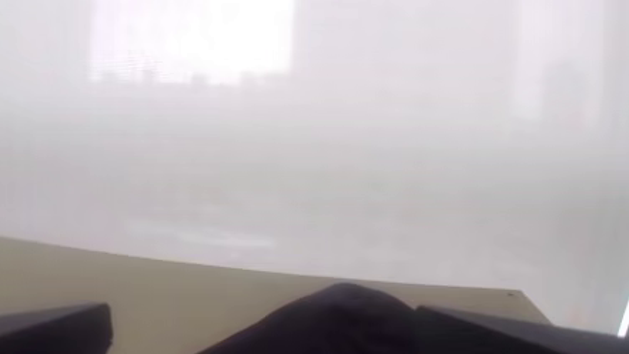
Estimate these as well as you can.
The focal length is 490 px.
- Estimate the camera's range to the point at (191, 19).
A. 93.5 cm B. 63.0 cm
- B
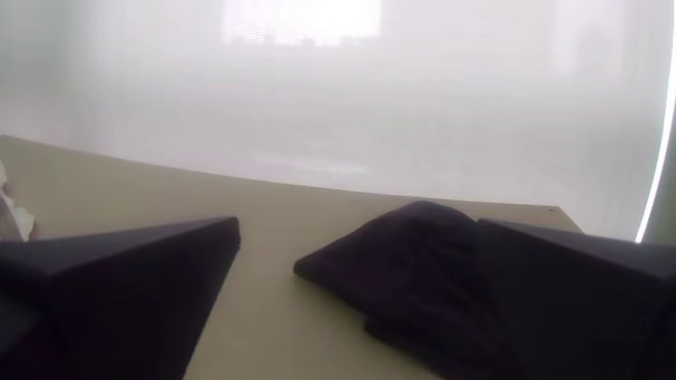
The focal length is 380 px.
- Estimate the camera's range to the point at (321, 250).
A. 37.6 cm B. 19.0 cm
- A
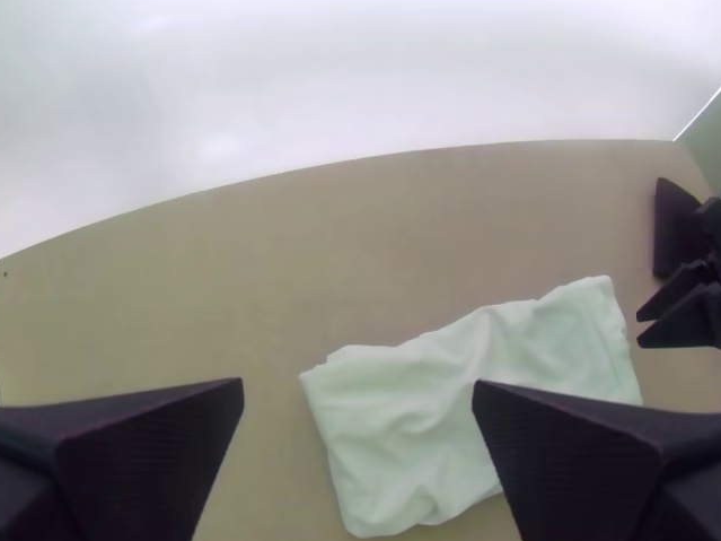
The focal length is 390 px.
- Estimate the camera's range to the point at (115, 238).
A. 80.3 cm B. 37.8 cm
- B
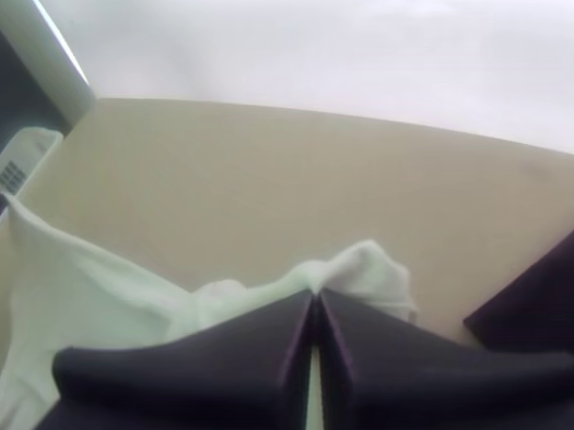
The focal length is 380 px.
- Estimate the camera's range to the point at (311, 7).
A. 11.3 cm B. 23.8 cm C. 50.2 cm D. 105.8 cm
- C
